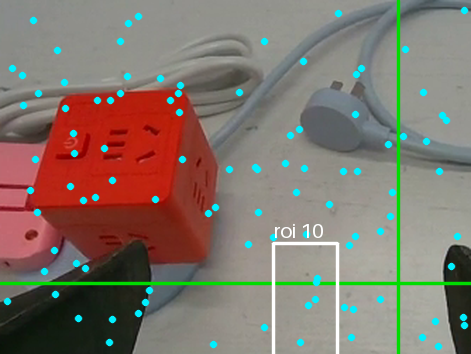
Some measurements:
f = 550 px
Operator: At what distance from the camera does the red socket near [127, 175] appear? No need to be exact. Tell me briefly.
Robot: Its depth is about 22 cm.
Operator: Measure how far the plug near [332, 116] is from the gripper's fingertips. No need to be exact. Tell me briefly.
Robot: The fingertips are 17 cm from the plug near [332, 116].
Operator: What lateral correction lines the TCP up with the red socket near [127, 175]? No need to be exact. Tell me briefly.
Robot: My estimate is 7 cm left.
